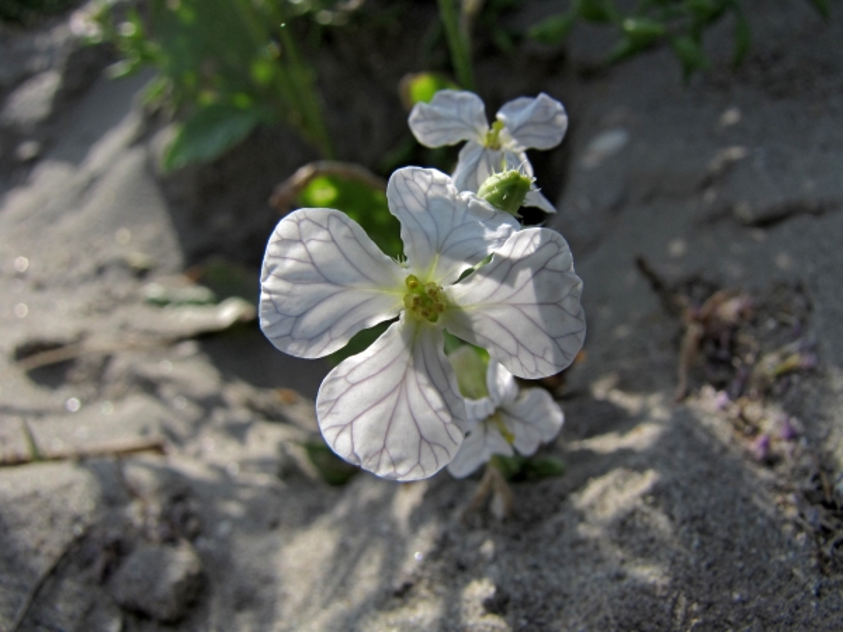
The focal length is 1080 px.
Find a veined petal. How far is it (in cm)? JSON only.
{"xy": [395, 405], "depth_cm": 11.0}
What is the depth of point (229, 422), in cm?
17.5
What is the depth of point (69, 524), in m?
0.137
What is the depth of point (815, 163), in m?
0.157
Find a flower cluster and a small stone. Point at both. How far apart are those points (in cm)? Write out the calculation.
Flower cluster: at (426, 302), depth ≈ 11.3 cm
Small stone: at (159, 582), depth ≈ 13.1 cm
Offset in the image plane ≈ 4.7 cm
Depth offset = 13.1 - 11.3 = 1.8 cm
Total distance = sqrt(offset in the image plane^2 + depth offset^2) = sqrt(4.7^2 + 1.8^2) = 5.0 cm
